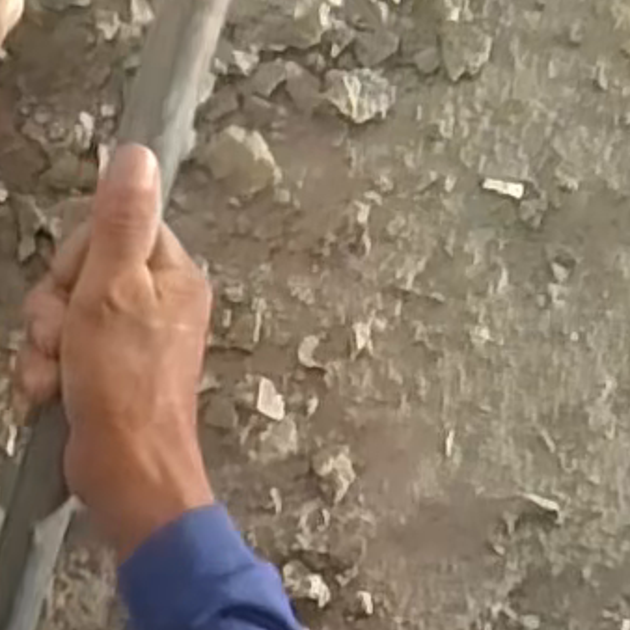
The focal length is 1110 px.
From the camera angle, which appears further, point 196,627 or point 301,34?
point 301,34

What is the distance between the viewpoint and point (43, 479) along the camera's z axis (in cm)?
45.9

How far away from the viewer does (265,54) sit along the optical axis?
1.803 ft

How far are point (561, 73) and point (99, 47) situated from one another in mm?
232

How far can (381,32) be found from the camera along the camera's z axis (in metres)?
0.556

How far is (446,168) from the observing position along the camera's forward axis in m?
0.563

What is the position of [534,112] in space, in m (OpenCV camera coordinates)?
(0.112, -0.104, 0.565)

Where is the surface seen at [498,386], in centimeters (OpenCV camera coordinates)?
(9.5, 3.7, 57.2)

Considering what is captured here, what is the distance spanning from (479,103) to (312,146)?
8.9 cm

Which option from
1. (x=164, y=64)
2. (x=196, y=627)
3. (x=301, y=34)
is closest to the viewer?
(x=196, y=627)

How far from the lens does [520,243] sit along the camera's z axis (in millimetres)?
570

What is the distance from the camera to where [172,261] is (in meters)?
0.450

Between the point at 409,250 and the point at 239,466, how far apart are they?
0.138m

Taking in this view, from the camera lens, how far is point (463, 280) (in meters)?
0.567

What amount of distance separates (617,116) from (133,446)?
1.024ft

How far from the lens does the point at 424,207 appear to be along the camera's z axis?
563 millimetres

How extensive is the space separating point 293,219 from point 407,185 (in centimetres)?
6.1

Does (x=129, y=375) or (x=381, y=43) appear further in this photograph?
(x=381, y=43)

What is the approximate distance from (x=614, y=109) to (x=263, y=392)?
232 millimetres

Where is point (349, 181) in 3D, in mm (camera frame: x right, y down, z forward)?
(17, -67, 558)

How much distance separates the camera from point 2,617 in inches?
18.47

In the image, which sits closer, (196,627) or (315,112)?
(196,627)

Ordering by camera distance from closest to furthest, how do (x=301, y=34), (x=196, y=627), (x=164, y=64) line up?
(x=196, y=627), (x=164, y=64), (x=301, y=34)
